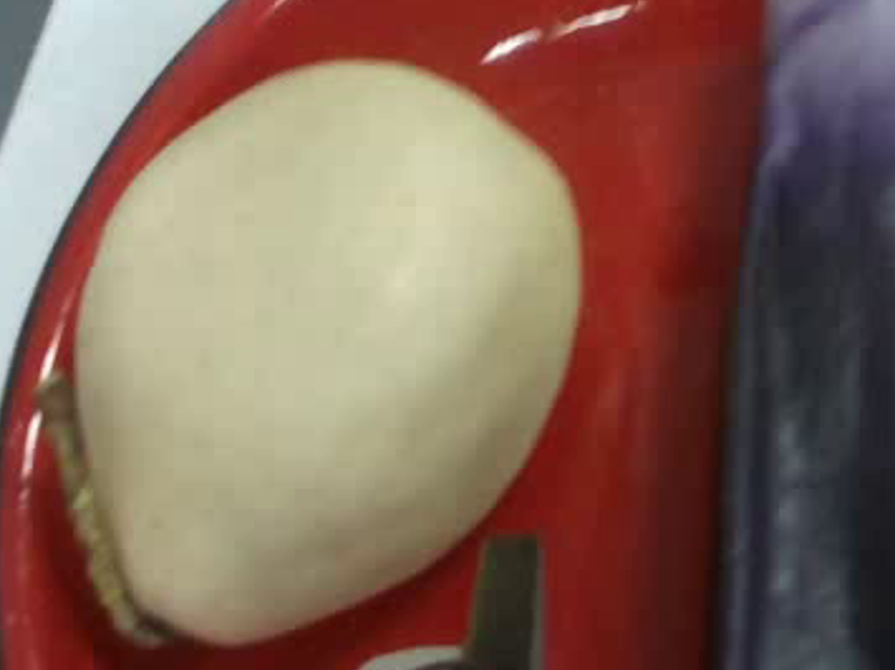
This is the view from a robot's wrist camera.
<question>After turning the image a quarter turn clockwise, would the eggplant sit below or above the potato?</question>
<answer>below</answer>
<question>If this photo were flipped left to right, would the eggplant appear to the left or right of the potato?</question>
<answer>left</answer>
